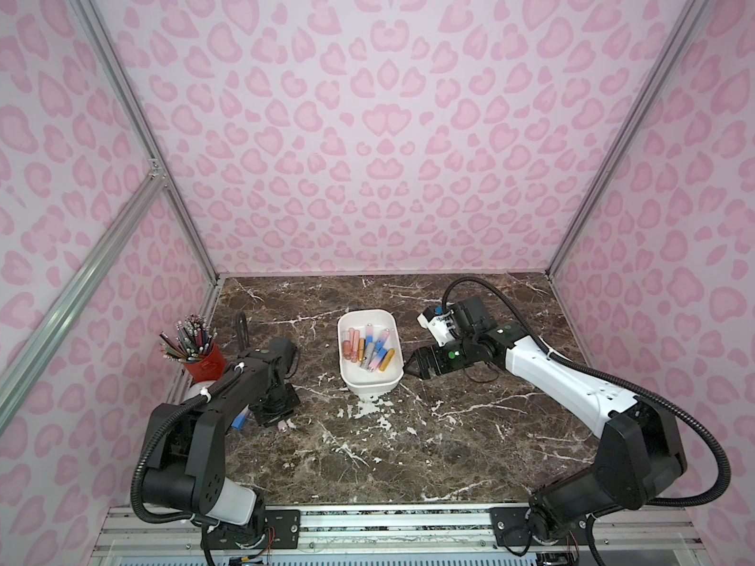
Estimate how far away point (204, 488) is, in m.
0.442
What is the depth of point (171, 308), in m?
1.052
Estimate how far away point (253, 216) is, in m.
1.095
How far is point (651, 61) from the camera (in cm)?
79.1
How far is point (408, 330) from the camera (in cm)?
108.8
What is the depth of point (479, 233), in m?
1.160
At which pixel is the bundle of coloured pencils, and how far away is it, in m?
(194, 338), 0.886 m
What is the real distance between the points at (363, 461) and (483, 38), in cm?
98.7
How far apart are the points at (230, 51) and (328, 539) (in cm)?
106.9
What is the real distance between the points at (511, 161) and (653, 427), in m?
0.751
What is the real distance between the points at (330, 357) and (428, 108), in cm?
70.4
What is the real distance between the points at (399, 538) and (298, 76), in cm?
104.2
